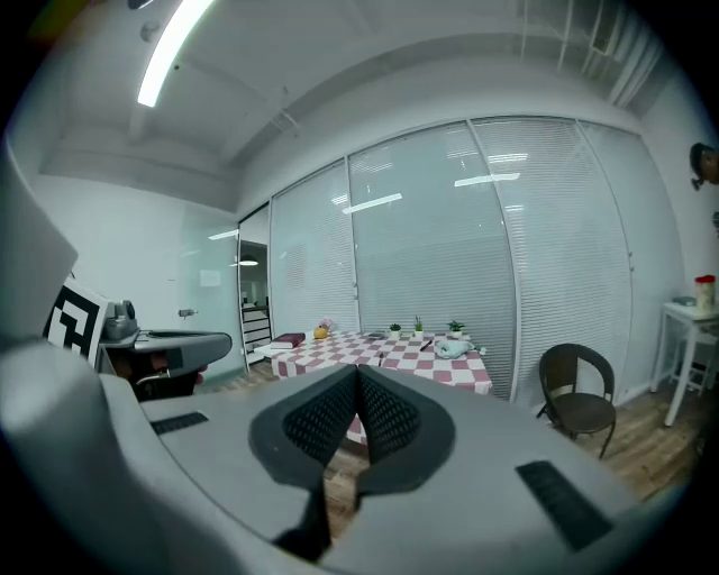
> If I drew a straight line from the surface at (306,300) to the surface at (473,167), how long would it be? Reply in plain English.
As the crow flies, the surface at (306,300) to the surface at (473,167) is 5.6 feet.
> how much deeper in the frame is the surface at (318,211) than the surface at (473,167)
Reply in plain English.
The surface at (318,211) is more remote from the camera than the surface at (473,167) by 1.9 feet.
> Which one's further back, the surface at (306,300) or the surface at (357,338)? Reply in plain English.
In terms of distance to the camera, between the surface at (306,300) and the surface at (357,338) the larger belongs to the surface at (306,300).
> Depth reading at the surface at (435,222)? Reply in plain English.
The camera sees the surface at (435,222) at a depth of 3.4 feet.
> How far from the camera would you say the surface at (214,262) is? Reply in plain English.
The surface at (214,262) has a depth from the camera of 6.1 feet.
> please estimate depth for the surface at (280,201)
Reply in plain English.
Along the camera's viewing axis, the surface at (280,201) is 5.7 feet out.
